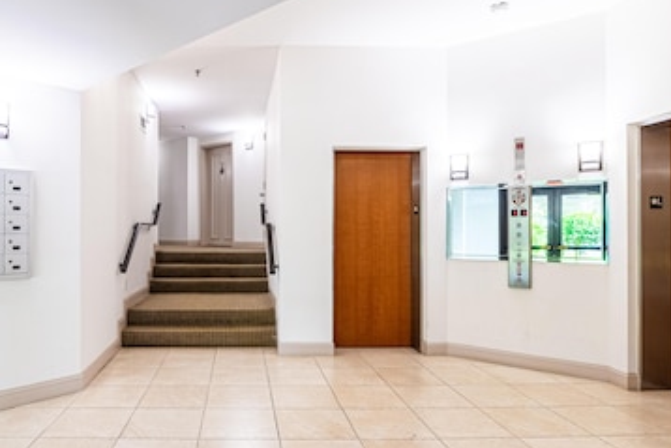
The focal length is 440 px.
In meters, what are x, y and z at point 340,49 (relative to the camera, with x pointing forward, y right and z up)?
(4.80, 0.00, 1.89)

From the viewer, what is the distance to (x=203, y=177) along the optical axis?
30.5 feet

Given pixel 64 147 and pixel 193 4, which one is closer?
pixel 193 4

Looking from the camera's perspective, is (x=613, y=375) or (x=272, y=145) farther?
(x=272, y=145)

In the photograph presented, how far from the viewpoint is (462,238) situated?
200 inches

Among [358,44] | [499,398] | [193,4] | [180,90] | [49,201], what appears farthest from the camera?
[180,90]

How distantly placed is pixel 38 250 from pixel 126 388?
54.1 inches

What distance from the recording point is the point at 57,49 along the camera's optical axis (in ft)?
8.23

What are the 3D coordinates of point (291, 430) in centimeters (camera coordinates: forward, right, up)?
(311, -34, -138)

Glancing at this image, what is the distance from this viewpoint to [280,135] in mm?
4776

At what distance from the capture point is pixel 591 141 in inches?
181

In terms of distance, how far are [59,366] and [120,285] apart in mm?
1444

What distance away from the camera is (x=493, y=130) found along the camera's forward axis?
16.1 ft

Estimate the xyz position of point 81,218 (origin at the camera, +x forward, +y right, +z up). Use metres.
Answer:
(3.44, -2.18, 0.04)

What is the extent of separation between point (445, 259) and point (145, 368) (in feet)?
10.7

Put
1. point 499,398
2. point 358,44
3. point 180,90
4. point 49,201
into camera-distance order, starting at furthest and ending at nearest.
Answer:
point 180,90 > point 358,44 > point 499,398 > point 49,201

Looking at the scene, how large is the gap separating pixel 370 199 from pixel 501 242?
1.34 m

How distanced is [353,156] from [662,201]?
2648 millimetres

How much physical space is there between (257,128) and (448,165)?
14.7 ft

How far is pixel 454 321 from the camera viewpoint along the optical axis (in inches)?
202

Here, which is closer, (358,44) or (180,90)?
(358,44)

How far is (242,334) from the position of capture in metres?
4.95

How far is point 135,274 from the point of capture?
17.7 ft
